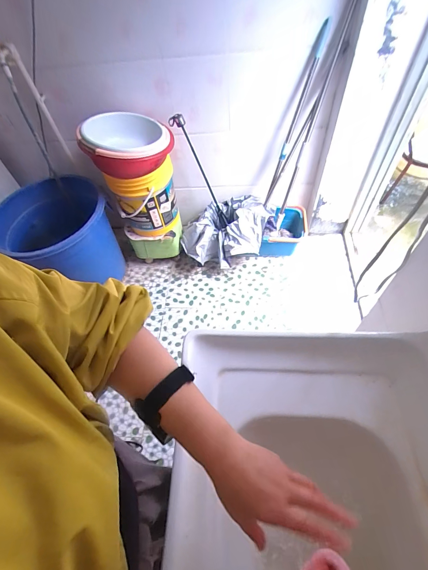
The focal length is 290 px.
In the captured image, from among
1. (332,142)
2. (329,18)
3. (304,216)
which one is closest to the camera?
(329,18)

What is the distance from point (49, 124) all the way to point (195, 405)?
1.433 meters

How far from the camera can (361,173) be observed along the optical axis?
1422mm

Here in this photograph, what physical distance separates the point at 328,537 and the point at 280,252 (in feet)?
4.577

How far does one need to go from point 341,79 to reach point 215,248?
896 millimetres

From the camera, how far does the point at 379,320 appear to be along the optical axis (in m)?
0.745

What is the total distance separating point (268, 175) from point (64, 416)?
1.465 m

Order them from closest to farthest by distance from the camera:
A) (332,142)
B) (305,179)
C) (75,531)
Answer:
(75,531), (332,142), (305,179)

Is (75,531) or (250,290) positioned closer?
(75,531)

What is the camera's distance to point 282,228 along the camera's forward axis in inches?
65.88

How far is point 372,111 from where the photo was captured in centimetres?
115.9

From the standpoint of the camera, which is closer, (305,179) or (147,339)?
(147,339)

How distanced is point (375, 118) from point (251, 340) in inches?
46.34

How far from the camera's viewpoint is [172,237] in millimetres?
1529

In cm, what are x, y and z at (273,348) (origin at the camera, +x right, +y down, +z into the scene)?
(11.0, 11.7, 52.9)

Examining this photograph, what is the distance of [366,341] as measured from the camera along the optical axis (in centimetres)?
49.9

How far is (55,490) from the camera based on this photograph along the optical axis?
0.657 feet

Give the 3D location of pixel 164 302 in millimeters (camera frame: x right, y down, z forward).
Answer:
(-273, 96, 1578)

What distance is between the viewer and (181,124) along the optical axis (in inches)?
49.22

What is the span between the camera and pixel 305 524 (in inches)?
11.29

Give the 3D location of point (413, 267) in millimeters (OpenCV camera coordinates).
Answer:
(433, -38, 625)

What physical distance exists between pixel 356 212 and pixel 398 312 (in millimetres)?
1075

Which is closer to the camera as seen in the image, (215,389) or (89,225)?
(215,389)
